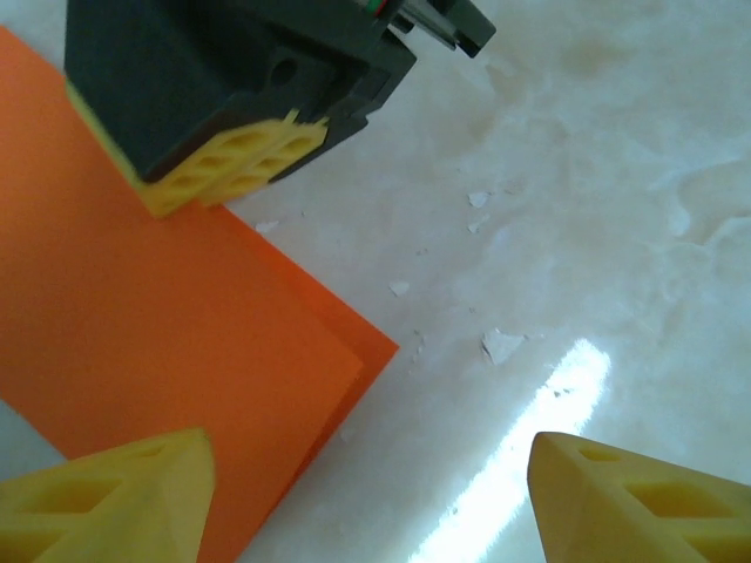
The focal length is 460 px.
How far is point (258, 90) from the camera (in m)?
0.089
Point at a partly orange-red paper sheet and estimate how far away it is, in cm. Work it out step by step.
Position in the image: (147, 327)
Endpoints: (21, 412), (185, 210)
Size in the image = √((185 - 21)² + (412 - 210)²) = 260 px
True size ≈ 8.7 cm
Distance = focal length × true size / size in the image = 460 × 8.7 / 260 = 15.4 cm
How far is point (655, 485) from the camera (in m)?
0.072
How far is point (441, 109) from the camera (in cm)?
18.8
